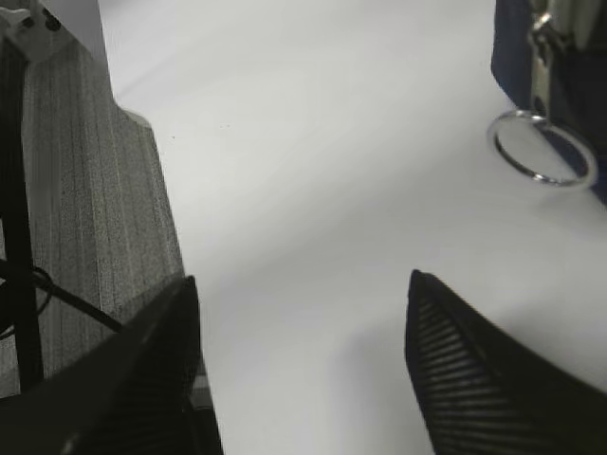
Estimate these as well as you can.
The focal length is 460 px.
Identify whether the zipper slider at [542, 43] is left or right of the gripper in the image. Answer in a sentence.
Answer:
To bring the tool in line with the zipper slider at [542, 43], nudge it right.
How much distance separates the camera from the zipper slider at [542, 43], in cm? Answer in a sentence.
Answer:
Seen from the camera, the zipper slider at [542, 43] lies at a depth of 11.4 cm.
Based on the wrist camera, what up or down move of the end effector aligns it with the zipper slider at [542, 43], in cm? Answer in a sentence.
Answer:
To line the gripper up with the zipper slider at [542, 43] in its own frame, it must move 6.3 cm up.
